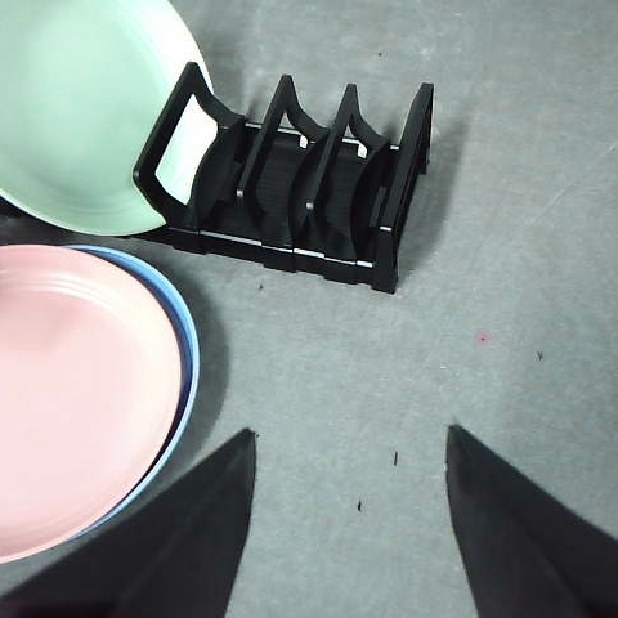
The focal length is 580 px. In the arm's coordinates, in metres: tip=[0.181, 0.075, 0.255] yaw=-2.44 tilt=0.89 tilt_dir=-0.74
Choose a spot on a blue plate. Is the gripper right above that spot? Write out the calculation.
Blue plate: pixel (161, 289)
Where the gripper would land: (405, 564)
Gap right in the image ≈ -0.153 m
Gap up in the image ≈ 0.163 m
Image right, in the arm's axes = (cos(yaw), sin(yaw)) = (cos(-2.44), sin(-2.44)) = (-0.764, -0.645)
Image up, in the arm's axes = (-sin(yaw), cos(yaw)) = (0.645, -0.764)
Move = gap right × image right + gap up × image up = -0.153 × (-0.764, -0.645) + 0.163 × (0.645, -0.764) = (0.222, -0.026) m
Goal = tip + move = (0.181, 0.075) + (0.222, -0.026) = (0.403, 0.049) m
Distance to move = √(0.222² + (-0.026)²) = 0.224 m
Lined up (within 0.02 m)? 0.224 ≥ 0.02, so no
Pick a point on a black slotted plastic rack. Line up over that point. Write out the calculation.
Black slotted plastic rack: pixel (316, 215)
Where the gripper would land: (405, 564)
Gap right in the image ≈ -0.043 m
Gap up in the image ≈ 0.187 m
Image right, in the arm's axes = (cos(yaw), sin(yaw)) = (cos(-2.44), sin(-2.44)) = (-0.764, -0.645)
Image up, in the arm's axes = (-sin(yaw), cos(yaw)) = (0.645, -0.764)
Move = gap right × image right + gap up × image up = -0.043 × (-0.764, -0.645) + 0.187 × (0.645, -0.764) = (0.153, -0.115) m
Goal = tip + move = (0.181, 0.075) + (0.153, -0.115) = (0.334, -0.040) m
Distance to move = √(0.153² + (-0.115)²) = 0.191 m
Lined up before the move (within 0.02 m)? 0.191 ≥ 0.02, so no
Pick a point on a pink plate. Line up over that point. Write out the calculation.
Pink plate: pixel (56, 354)
Where the gripper would land: (405, 564)
Gap right in the image ≈ -0.231 m
Gap up in the image ≈ 0.128 m
Image right, in the arm's axes = (cos(yaw), sin(yaw)) = (cos(-2.44), sin(-2.44)) = (-0.764, -0.645)
Image up, in the arm's axes = (-sin(yaw), cos(yaw)) = (0.645, -0.764)
Move = gap right × image right + gap up × image up = -0.231 × (-0.764, -0.645) + 0.128 × (0.645, -0.764) = (0.259, 0.051) m
Goal = tip + move = (0.181, 0.075) + (0.259, 0.051) = (0.440, 0.126) m
Distance to move = √(0.259² + 0.051²) = 0.264 m
Lined up before the move (within 0.02 m)? 0.264 ≥ 0.02, so no
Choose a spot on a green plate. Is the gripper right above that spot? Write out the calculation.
Green plate: pixel (46, 95)
Where the gripper would land: (405, 564)
Gap right in the image ≈ -0.221 m
Gap up in the image ≈ 0.274 m
Image right, in the arm's axes = (cos(yaw), sin(yaw)) = (cos(-2.44), sin(-2.44)) = (-0.764, -0.645)
Image up, in the arm's axes = (-sin(yaw), cos(yaw)) = (0.645, -0.764)
Move = gap right × image right + gap up × image up = -0.221 × (-0.764, -0.645) + 0.274 × (0.645, -0.764) = (0.346, -0.067) m
Goal = tip + move = (0.181, 0.075) + (0.346, -0.067) = (0.527, 0.008) m
Distance to move = √(0.346² + (-0.067)²) = 0.352 m
Lined up (within 0.02 m)? 0.352 ≥ 0.02, so no
